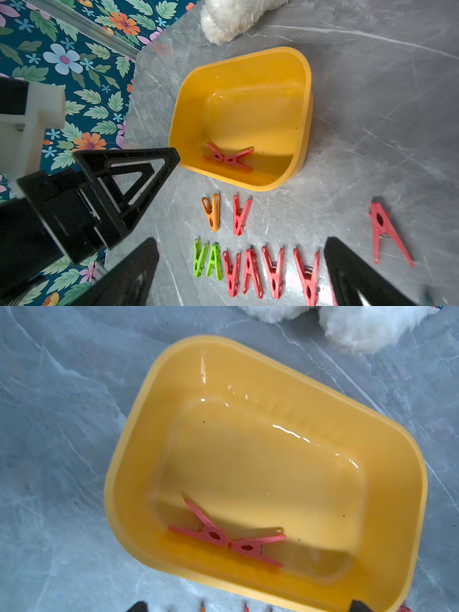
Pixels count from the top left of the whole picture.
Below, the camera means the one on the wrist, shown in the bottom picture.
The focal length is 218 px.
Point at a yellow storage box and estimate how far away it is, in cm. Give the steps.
Position in the image: (126, 482)
Opposite edges: (122, 431), (422, 528)
Size in the image = sqrt((422 - 122)^2 + (528 - 431)^2) = 315 px
Physical size: about 24.8 cm
Distance = focal length * physical size / size in the image = 218 * 24.8 / 315 = 17.2 cm
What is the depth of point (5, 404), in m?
0.187
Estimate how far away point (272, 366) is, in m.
0.174
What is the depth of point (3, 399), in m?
0.187
